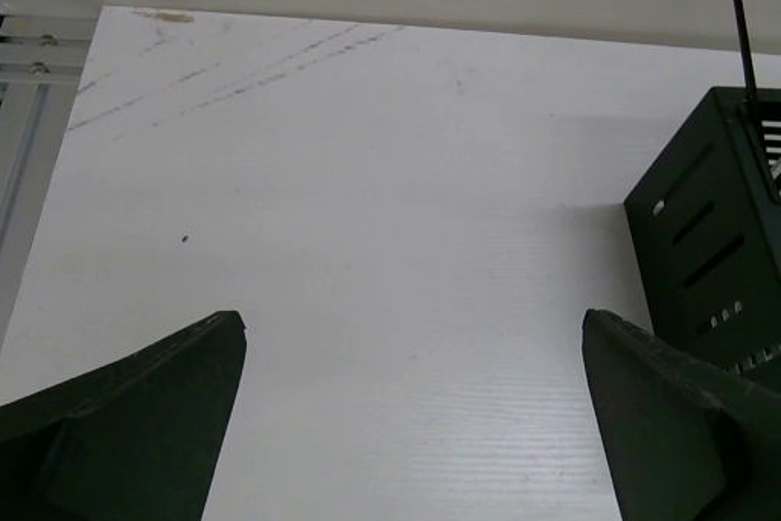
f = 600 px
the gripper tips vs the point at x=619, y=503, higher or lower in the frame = higher
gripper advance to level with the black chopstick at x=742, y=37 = 20.3 centimetres
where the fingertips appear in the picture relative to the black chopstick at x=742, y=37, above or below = below
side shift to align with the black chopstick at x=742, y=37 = right by 16.9 centimetres
